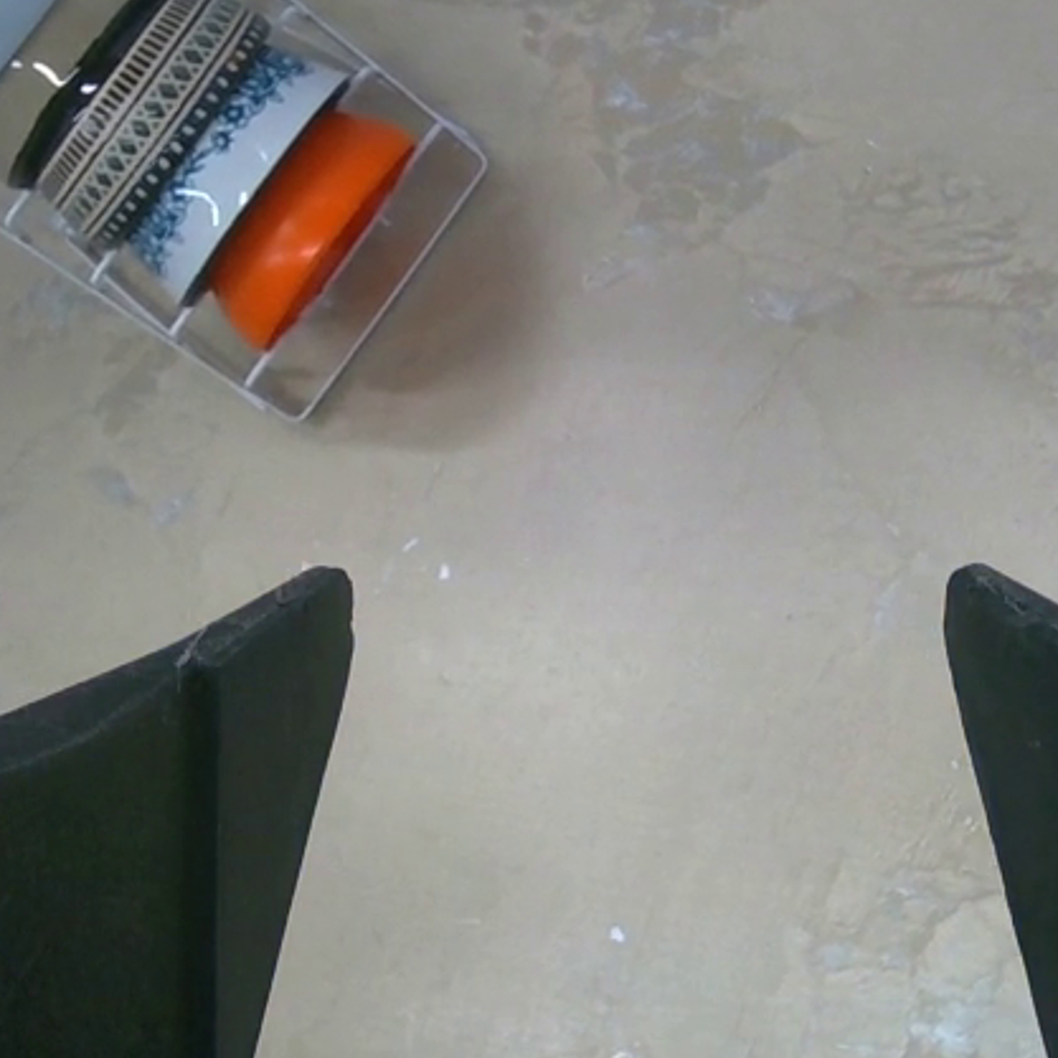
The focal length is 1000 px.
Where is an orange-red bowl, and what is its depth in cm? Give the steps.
Location: (277, 254)
Edge pixels: (232, 321), (377, 119)
Size in the image = sqrt((377 - 232)**2 + (321 - 119)**2) = 249 px
Actual size ~ 9.9 cm
Depth = focal length * actual size / size in the image = 1000 * 9.9 / 249 = 39.8 cm
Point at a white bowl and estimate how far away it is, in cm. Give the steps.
Location: (285, 90)
Edge pixels: (156, 274), (311, 58)
Size in the image = sqrt((311 - 156)**2 + (274 - 58)**2) = 266 px
Actual size ~ 10.2 cm
Depth = focal length * actual size / size in the image = 1000 * 10.2 / 266 = 38.3 cm
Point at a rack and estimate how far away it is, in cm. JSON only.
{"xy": [364, 303], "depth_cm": 48.1}
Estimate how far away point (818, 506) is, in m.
0.399
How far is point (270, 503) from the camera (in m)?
0.470
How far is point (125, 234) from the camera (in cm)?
37.5
